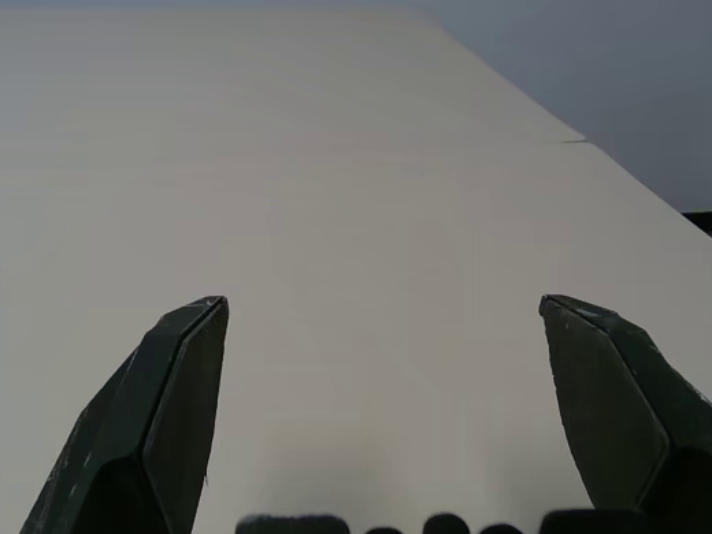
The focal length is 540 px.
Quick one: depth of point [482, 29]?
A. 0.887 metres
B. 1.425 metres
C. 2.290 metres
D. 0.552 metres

A

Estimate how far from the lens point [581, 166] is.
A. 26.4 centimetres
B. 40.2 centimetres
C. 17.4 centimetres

B

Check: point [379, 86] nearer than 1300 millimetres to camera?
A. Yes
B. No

A

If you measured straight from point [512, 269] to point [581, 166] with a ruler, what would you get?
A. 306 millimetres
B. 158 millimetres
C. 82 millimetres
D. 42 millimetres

B

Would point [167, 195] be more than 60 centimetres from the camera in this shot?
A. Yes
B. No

B

